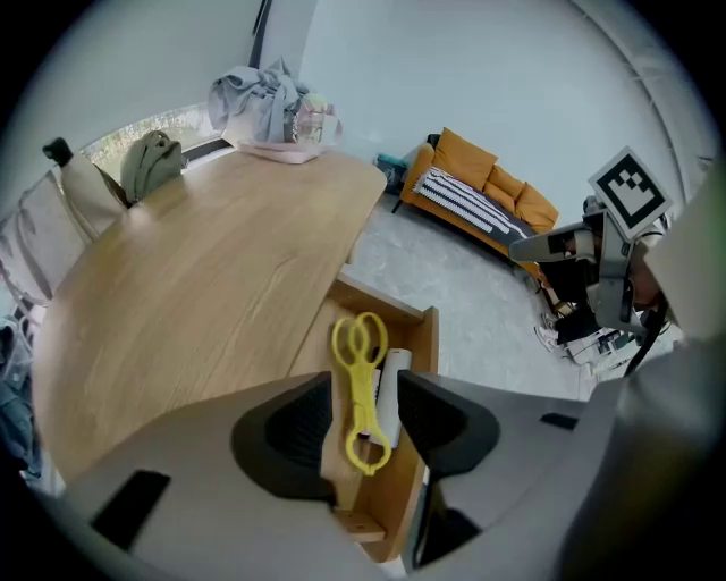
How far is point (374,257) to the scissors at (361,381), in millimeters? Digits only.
752

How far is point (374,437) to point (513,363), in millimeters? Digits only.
1020

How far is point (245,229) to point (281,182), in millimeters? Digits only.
171

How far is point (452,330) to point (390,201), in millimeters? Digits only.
1189

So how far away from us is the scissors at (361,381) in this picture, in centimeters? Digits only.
23.8

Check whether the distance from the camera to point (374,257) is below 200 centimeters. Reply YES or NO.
YES

